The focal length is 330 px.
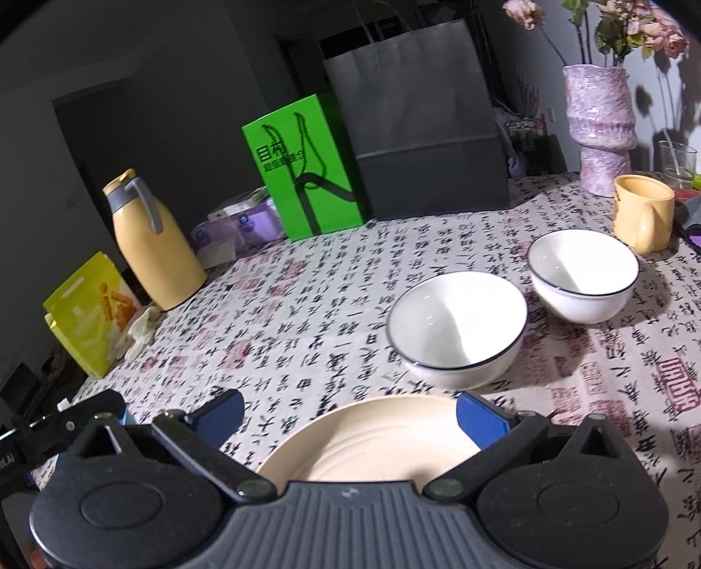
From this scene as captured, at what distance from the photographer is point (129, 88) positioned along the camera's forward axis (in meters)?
2.119

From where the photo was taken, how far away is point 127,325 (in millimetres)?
593

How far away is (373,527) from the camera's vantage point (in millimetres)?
47

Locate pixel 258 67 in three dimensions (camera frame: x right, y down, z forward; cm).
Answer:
(-84.8, -227.3, 224.5)

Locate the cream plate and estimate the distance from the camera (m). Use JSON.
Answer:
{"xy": [373, 442], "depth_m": 0.232}

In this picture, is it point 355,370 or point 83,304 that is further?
point 83,304

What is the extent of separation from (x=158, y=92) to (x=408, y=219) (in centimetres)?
328.8

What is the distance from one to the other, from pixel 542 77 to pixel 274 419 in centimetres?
214.0

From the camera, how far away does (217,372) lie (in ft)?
1.335

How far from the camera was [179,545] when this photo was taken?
0.038m

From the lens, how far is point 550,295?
0.247 metres

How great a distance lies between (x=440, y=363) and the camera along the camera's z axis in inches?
11.68

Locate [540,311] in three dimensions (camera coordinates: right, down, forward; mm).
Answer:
(196, -4, 298)

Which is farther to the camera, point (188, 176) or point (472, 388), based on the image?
point (188, 176)

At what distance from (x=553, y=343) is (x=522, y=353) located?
0.034 meters

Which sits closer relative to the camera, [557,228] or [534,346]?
[534,346]

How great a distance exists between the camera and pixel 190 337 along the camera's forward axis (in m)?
0.517

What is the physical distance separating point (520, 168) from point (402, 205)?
838 millimetres

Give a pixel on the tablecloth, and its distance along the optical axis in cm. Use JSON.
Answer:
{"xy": [285, 315], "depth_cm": 46.3}
